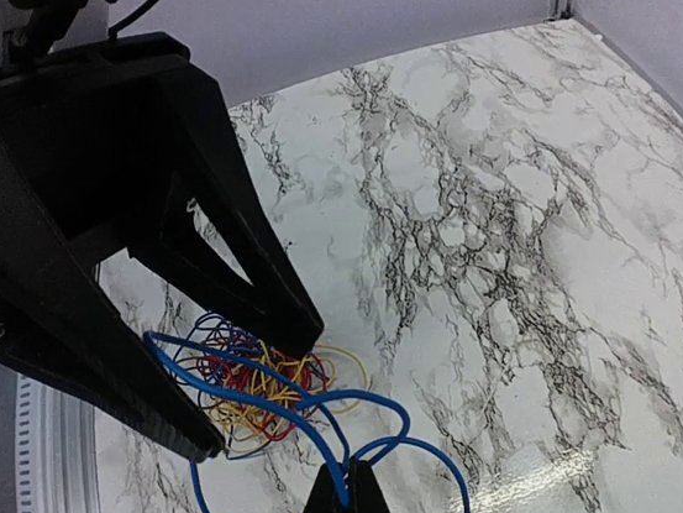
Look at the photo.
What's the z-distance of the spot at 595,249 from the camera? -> About 0.323 meters
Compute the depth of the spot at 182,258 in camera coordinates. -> About 0.126 meters
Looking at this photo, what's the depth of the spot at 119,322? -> About 0.072 meters
